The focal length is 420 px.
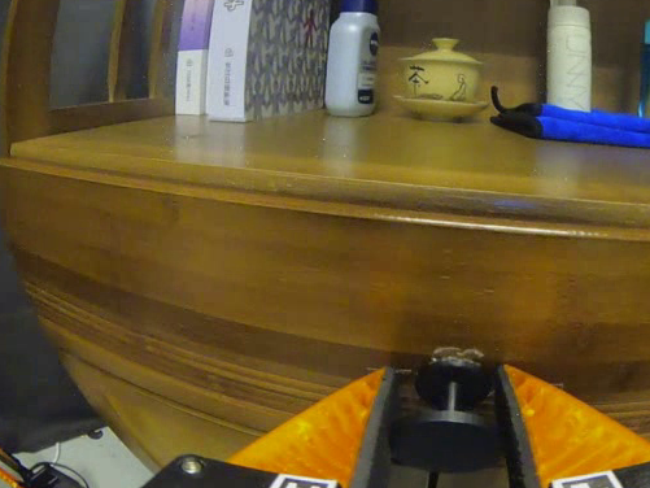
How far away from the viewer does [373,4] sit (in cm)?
31.6

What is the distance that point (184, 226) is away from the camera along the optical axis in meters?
0.158

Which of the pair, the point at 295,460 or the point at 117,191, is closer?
the point at 295,460

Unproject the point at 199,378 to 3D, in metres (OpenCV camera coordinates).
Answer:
(-0.063, 0.073, 0.188)

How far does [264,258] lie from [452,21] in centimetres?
41.2

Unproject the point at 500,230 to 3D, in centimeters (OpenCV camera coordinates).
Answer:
(5.3, -0.4, 12.1)

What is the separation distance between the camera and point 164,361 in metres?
0.193

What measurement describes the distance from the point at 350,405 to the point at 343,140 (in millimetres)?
156

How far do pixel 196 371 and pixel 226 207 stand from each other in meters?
0.095

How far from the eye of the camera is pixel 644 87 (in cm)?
29.1

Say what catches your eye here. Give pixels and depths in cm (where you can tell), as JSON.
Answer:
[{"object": "closed drawer", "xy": [458, 295], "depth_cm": 13.4}, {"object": "blue cloth", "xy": [594, 126], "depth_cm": 25.6}, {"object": "countertop", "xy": [327, 158]}]

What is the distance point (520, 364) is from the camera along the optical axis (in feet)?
0.450

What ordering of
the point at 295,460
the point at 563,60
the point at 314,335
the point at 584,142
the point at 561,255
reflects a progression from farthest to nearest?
1. the point at 563,60
2. the point at 584,142
3. the point at 314,335
4. the point at 561,255
5. the point at 295,460

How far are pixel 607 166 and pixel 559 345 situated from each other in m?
0.111

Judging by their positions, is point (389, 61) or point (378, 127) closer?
point (378, 127)

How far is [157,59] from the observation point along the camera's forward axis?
0.322 metres

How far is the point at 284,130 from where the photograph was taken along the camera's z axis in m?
0.259

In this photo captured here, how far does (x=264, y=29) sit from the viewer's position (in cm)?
28.8
